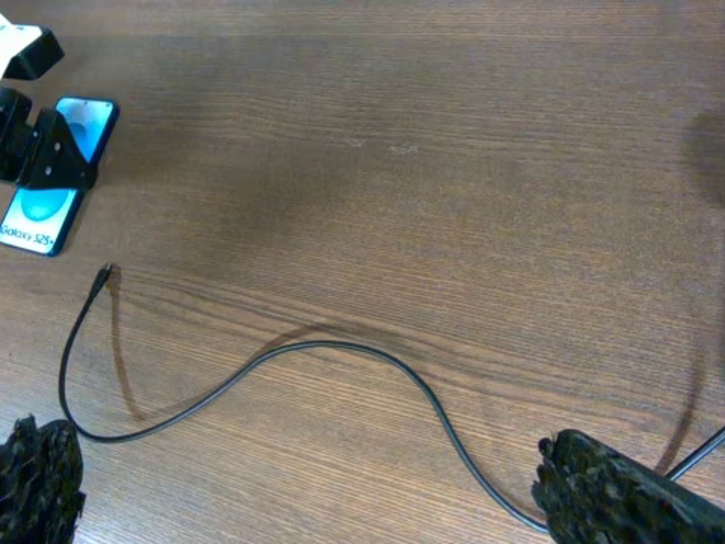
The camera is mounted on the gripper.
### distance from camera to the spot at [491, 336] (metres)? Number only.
0.334

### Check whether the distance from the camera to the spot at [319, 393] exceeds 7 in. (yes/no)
Yes.

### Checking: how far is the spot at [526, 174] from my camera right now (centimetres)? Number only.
36.3

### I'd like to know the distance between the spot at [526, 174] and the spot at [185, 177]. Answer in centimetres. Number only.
27.8

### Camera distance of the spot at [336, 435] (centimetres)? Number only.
33.2

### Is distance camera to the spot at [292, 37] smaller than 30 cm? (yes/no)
No.

